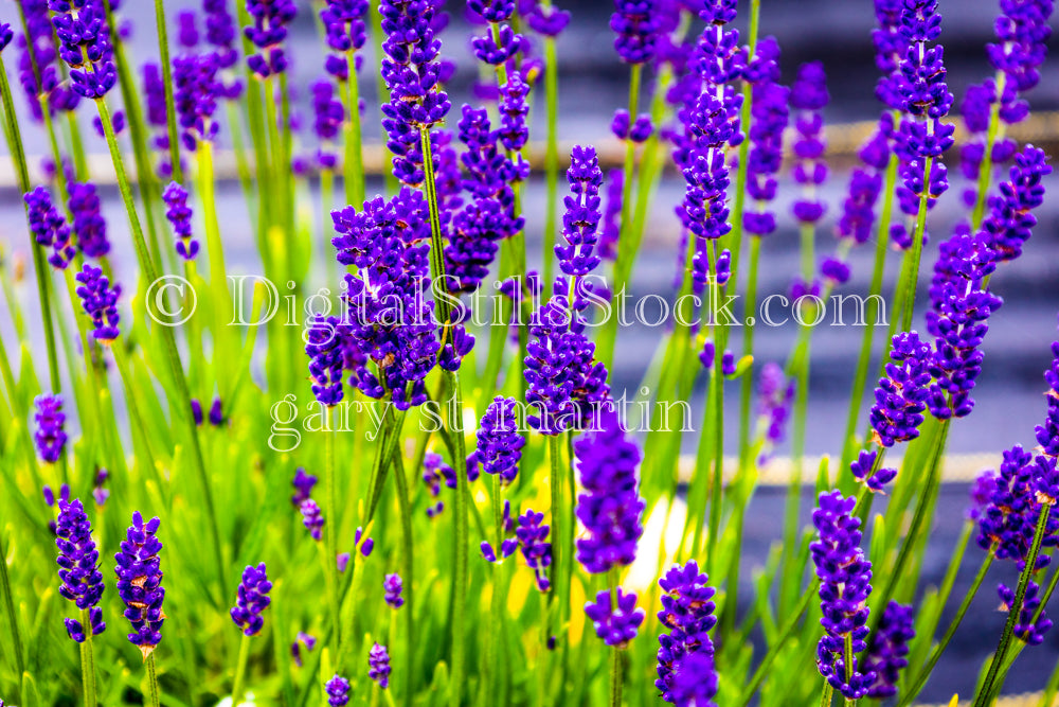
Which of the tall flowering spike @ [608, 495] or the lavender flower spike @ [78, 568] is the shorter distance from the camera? tall flowering spike
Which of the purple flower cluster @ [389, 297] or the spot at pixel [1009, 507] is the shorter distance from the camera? purple flower cluster @ [389, 297]
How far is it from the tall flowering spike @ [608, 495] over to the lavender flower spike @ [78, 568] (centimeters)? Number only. 15.8
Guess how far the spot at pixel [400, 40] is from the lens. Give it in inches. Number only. 12.8
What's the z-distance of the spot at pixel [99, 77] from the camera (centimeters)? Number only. 34.7
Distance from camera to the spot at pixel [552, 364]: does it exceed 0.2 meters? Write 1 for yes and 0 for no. 1
